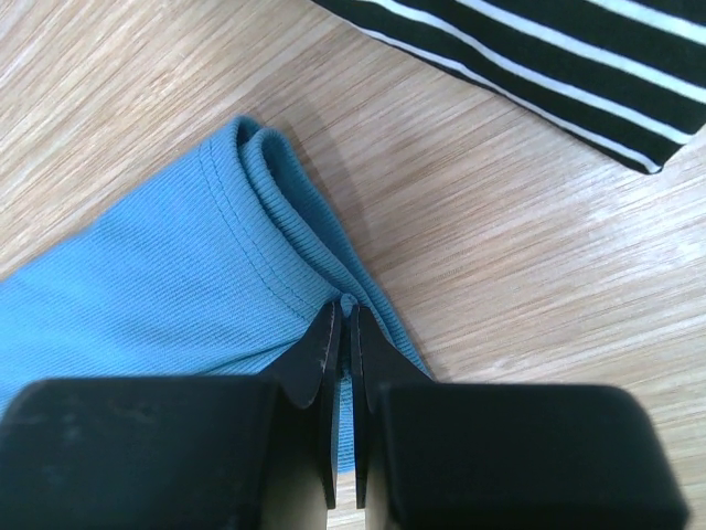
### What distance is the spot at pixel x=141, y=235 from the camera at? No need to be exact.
0.16 m or so.

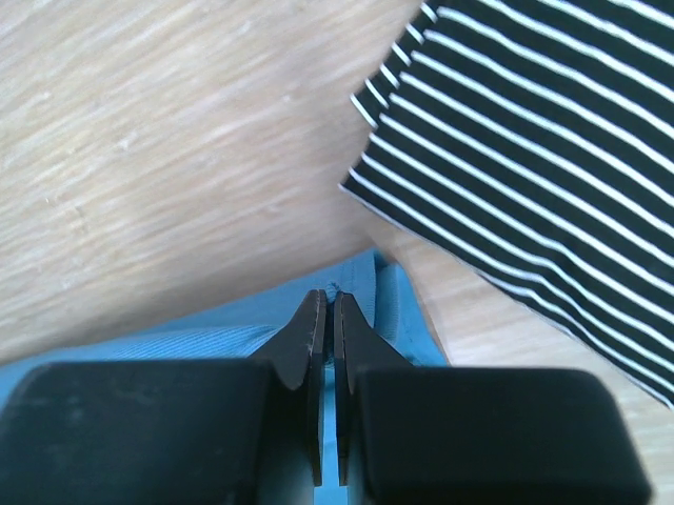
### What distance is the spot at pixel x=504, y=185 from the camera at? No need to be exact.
0.17 m or so.

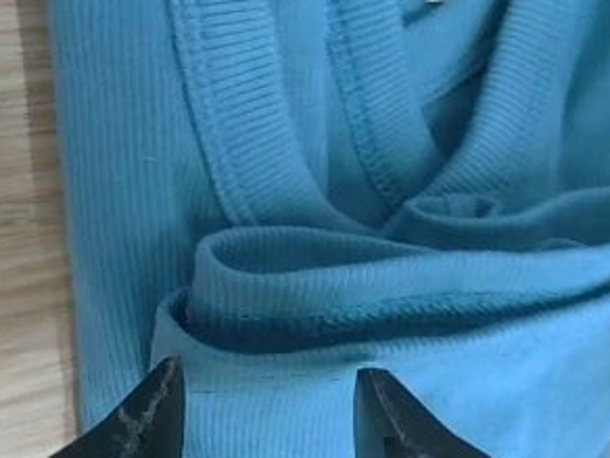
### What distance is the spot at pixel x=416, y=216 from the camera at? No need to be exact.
0.17 m or so.

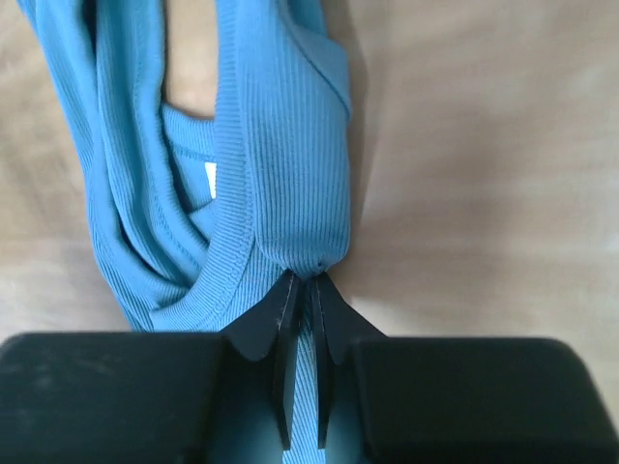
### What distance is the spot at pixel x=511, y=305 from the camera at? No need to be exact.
0.12 m or so.

